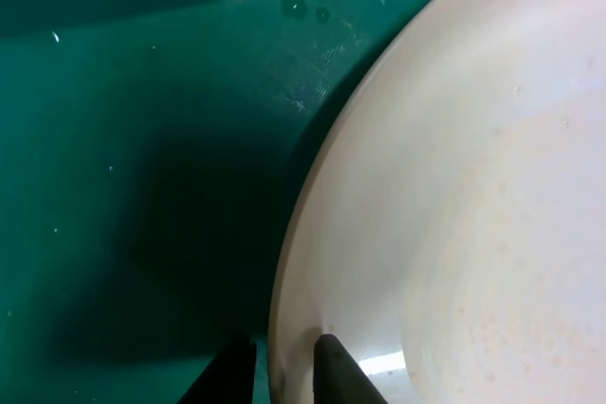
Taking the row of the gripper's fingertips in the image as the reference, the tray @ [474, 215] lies above it.
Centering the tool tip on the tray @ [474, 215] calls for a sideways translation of 4.9 centimeters to the right.
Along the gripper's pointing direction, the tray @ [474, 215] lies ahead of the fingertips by 1.8 centimeters.
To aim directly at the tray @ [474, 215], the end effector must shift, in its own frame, up.
